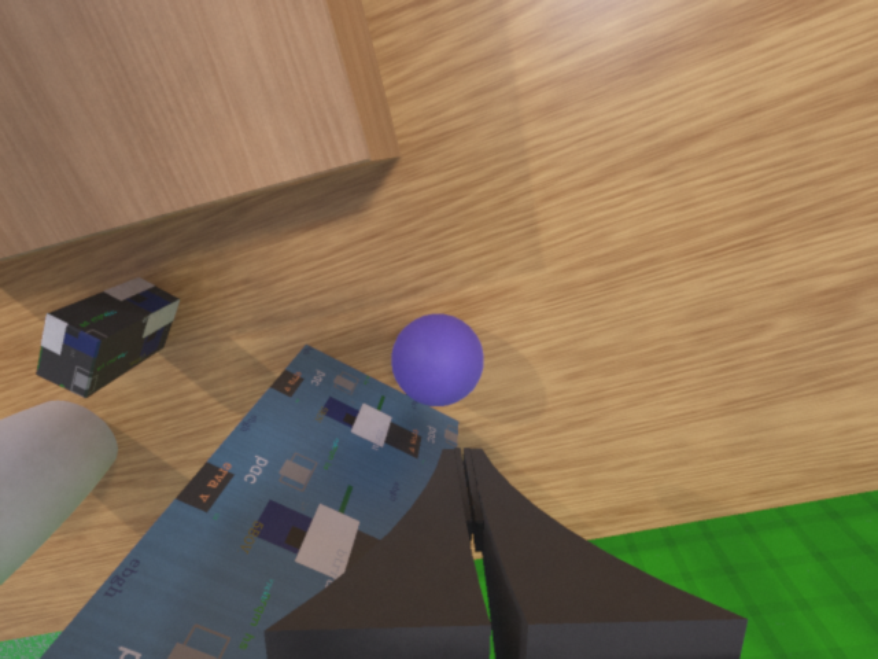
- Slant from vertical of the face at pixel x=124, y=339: 0 deg
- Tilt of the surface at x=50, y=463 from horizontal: 84 deg
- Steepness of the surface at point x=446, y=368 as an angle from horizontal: 23 deg
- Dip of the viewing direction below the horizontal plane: 66 deg
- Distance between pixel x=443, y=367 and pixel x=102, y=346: 14.1 cm
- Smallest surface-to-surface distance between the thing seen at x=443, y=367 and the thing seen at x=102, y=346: 11.5 cm
